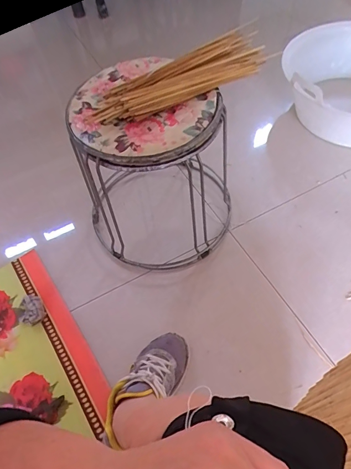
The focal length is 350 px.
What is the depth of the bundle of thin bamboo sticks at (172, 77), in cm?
67.4
